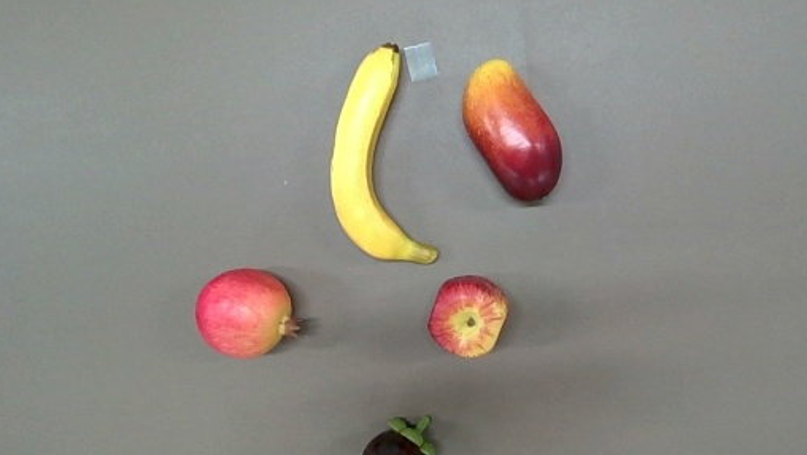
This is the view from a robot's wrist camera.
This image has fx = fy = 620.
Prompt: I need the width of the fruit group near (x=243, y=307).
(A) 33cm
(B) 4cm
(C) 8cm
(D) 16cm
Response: (C) 8cm

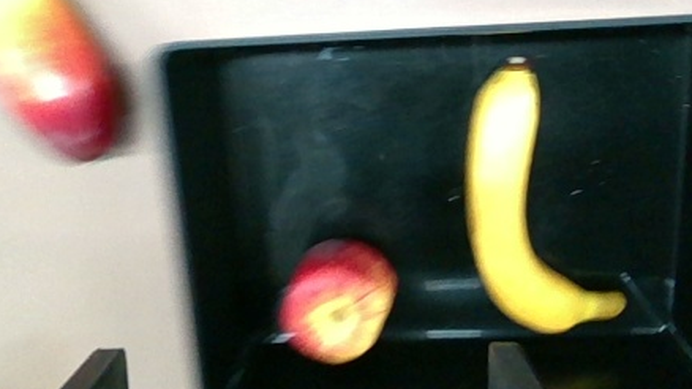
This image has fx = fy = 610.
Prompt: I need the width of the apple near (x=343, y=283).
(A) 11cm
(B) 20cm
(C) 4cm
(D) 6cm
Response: (D) 6cm

